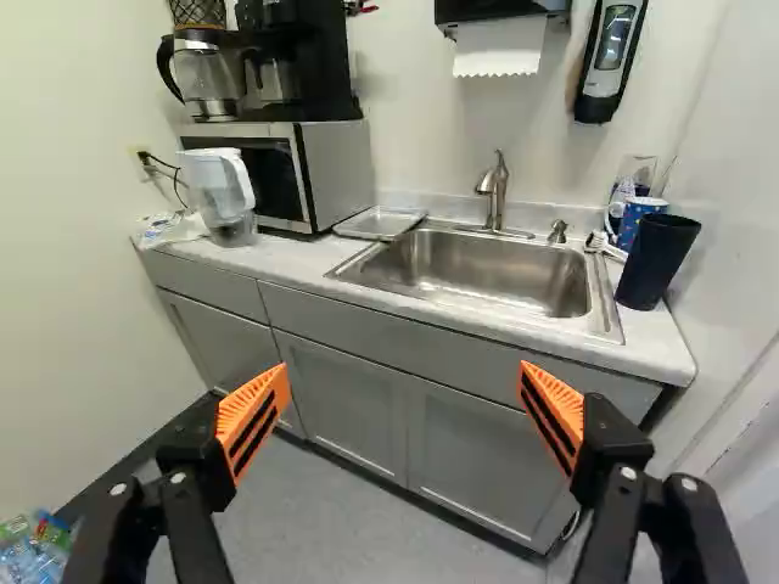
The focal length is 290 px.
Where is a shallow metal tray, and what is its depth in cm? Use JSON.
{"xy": [381, 223], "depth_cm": 95.4}
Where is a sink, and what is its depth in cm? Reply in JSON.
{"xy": [492, 274], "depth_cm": 92.2}
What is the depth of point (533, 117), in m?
0.818
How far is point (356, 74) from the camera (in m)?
0.941
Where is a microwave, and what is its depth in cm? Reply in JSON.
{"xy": [292, 169], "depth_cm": 76.1}
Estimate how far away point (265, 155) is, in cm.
77.1
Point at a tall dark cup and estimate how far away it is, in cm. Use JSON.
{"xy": [657, 258], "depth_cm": 49.1}
